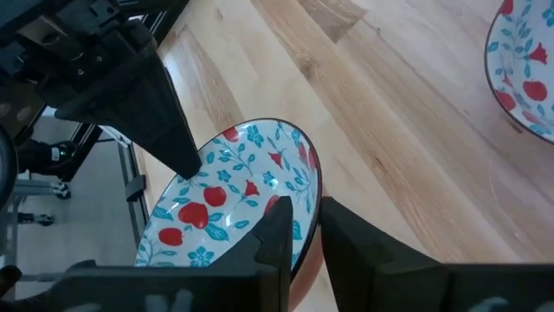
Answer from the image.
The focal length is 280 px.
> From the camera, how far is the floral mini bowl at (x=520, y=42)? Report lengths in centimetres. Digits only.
15.9
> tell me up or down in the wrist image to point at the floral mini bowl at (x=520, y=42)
up
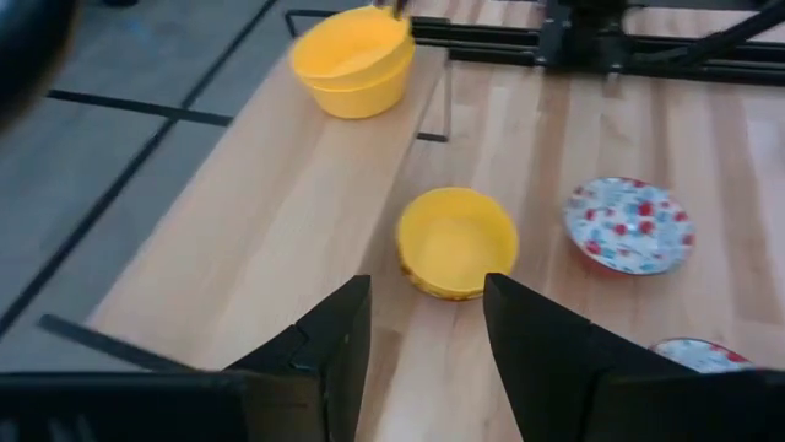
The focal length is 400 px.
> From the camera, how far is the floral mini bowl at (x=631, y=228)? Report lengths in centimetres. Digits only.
44.5
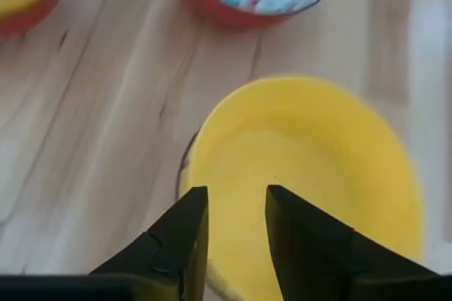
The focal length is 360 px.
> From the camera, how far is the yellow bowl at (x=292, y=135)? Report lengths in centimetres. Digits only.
21.8
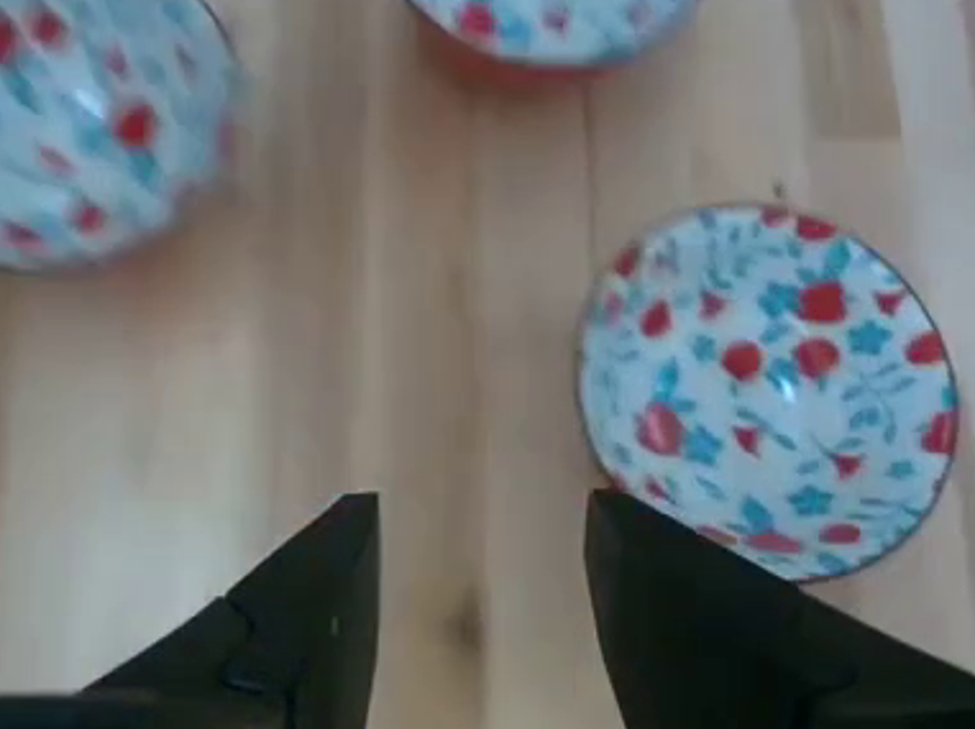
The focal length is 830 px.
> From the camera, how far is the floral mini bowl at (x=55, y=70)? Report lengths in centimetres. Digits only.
31.0
